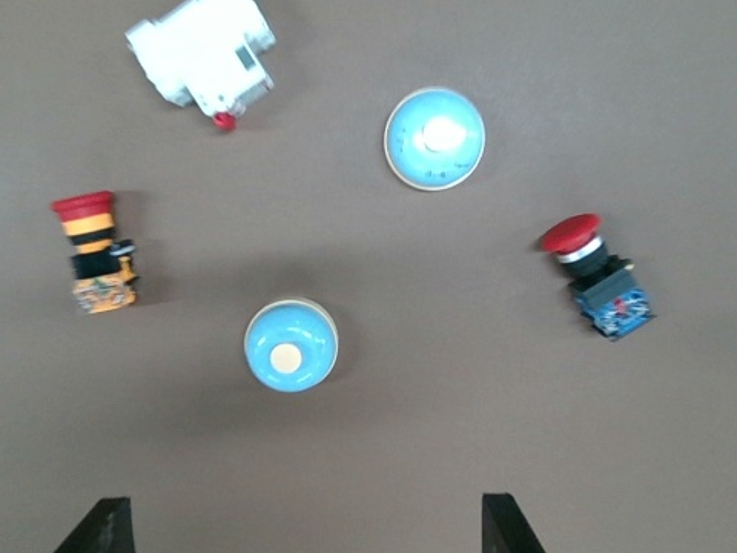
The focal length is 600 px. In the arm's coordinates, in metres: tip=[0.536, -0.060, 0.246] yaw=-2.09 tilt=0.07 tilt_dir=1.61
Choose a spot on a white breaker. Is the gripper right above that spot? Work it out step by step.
White breaker: at (197, 52)
Where the gripper would land: (347, 321)
Error right in the picture ~ -0.086 m
Error up in the picture ~ 0.171 m
Picture right, in the arm's axes = (cos(yaw), sin(yaw)) = (cos(-2.09), sin(-2.09)) = (-0.496, -0.868)
Picture up, in the arm's axes = (-sin(yaw), cos(yaw)) = (0.868, -0.496)
Move = error right * picture right + error up * picture up = -0.086 * (-0.496, -0.868) + 0.171 * (0.868, -0.496) = (0.191, -0.010) m
Target = tip + move = (0.536, -0.060) + (0.191, -0.010) = (0.727, -0.070) m
Distance to move = sqrt(0.191**2 + (-0.010)**2) = 0.191 m
Lined up (within 0.02 m)? 0.191 >= 0.02, so no
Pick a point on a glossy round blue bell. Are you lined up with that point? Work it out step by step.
Glossy round blue bell: at (436, 132)
Where the gripper would land: (347, 321)
Error right in the picture ~ 0.056 m
Error up in the picture ~ 0.122 m
Picture right, in the arm's axes = (cos(yaw), sin(yaw)) = (cos(-2.09), sin(-2.09)) = (-0.496, -0.868)
Picture up, in the arm's axes = (-sin(yaw), cos(yaw)) = (0.868, -0.496)
Move = error right * picture right + error up * picture up = 0.056 * (-0.496, -0.868) + 0.122 * (0.868, -0.496) = (0.078, -0.109) m
Target = tip + move = (0.536, -0.060) + (0.078, -0.109) = (0.614, -0.169) m
Distance to move = sqrt(0.078**2 + (-0.109)**2) = 0.134 m
Lined up (within 0.02 m)? 0.134 >= 0.02, so no
